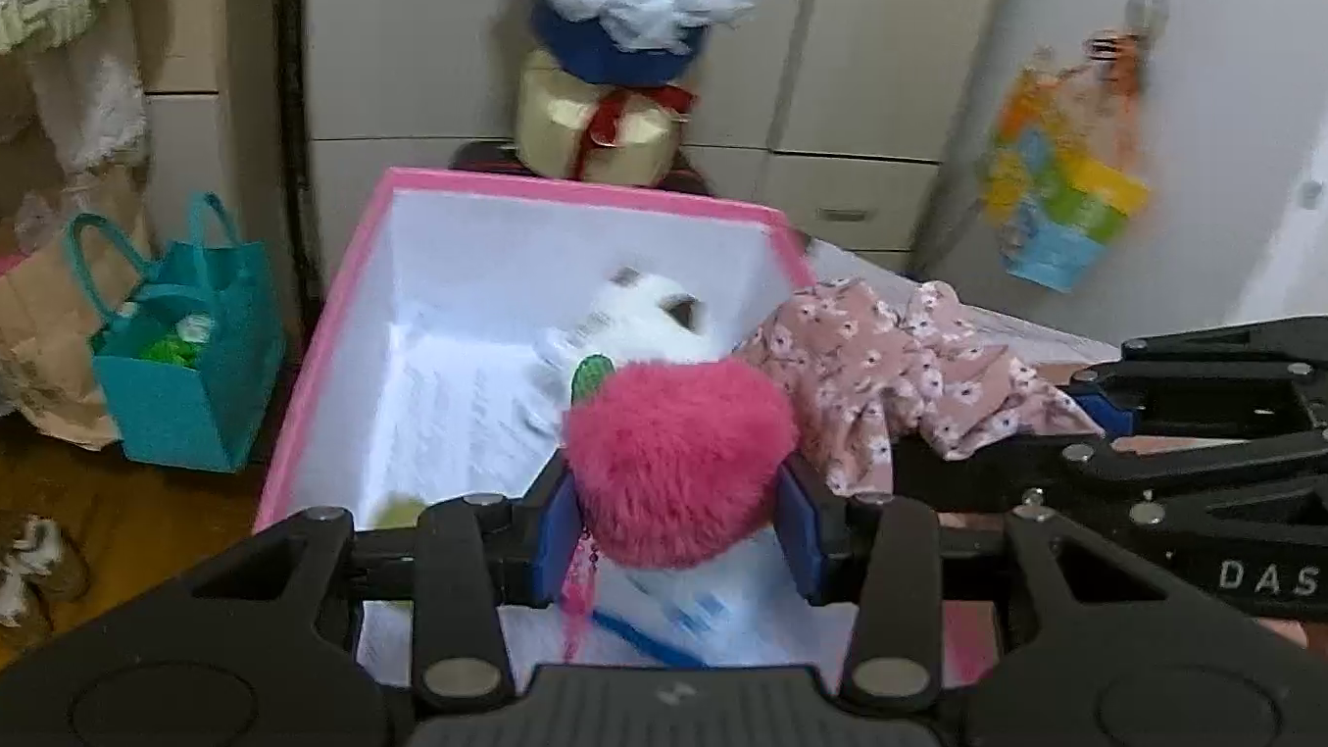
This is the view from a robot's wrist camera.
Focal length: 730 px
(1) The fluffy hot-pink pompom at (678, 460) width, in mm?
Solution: roughly 42 millimeters
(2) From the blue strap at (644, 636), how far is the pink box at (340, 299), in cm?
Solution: roughly 17.4 centimeters
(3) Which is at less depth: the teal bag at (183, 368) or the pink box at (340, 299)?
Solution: the pink box
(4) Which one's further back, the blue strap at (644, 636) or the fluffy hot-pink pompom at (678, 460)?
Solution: the blue strap
